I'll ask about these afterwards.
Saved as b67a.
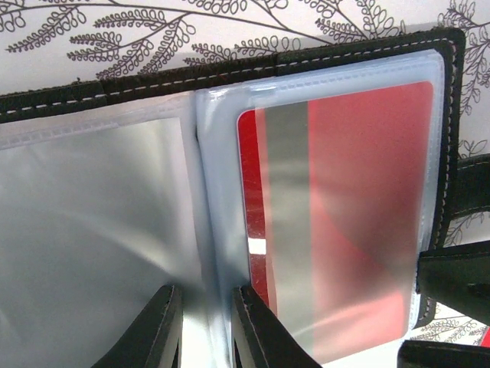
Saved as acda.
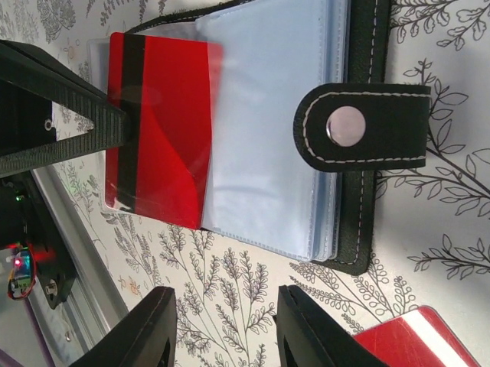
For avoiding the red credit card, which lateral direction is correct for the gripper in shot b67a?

left

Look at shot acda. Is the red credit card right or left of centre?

left

